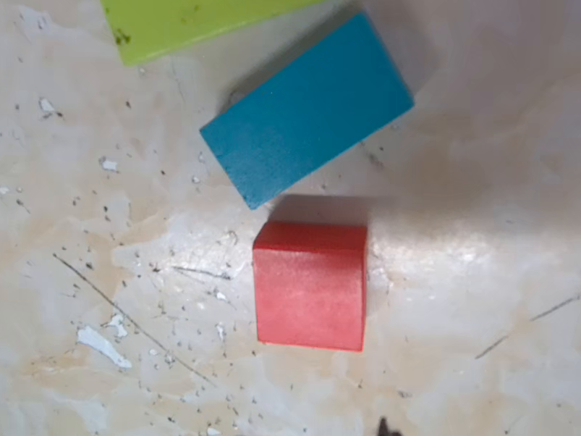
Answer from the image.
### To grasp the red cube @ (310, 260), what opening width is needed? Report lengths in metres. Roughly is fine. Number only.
0.03

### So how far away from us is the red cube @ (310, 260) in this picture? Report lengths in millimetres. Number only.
128

